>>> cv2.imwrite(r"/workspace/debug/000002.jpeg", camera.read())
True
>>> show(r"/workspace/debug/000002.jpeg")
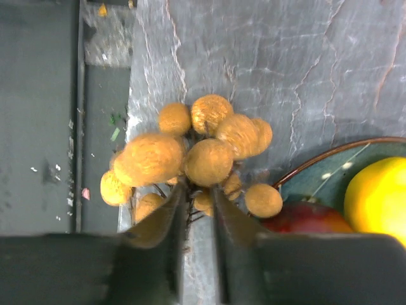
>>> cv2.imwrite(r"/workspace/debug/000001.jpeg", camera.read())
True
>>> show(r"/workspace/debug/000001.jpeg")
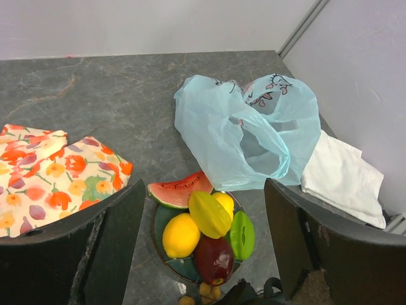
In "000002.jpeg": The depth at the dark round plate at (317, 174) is 7.2 inches.
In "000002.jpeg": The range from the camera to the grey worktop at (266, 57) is 6.5 inches.
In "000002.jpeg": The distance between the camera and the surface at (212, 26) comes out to 6.1 inches.
